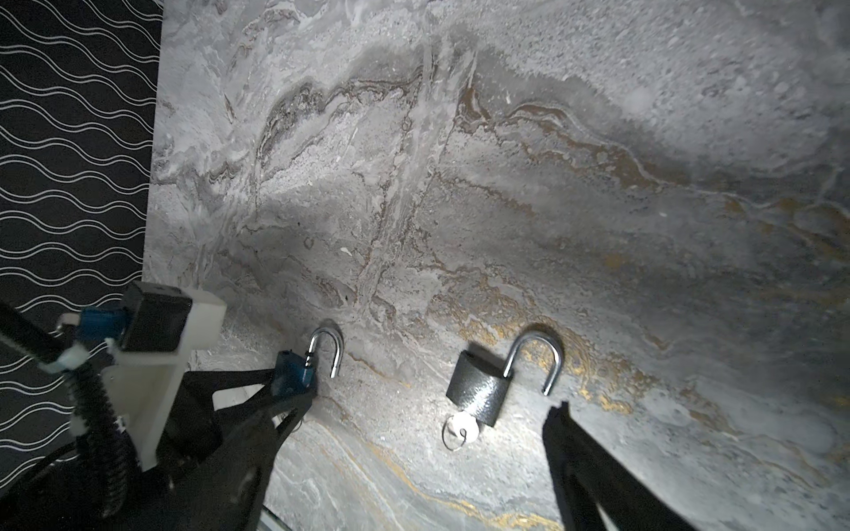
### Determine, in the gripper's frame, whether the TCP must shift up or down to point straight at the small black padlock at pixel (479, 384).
For pointing at the small black padlock at pixel (479, 384), the required vertical shift in gripper coordinates is down.

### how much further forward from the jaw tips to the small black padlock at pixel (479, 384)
The forward offset of the small black padlock at pixel (479, 384) from the gripper's fingertips along the approach axis is 0.059m.

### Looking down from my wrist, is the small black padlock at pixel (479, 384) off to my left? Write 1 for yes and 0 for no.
0

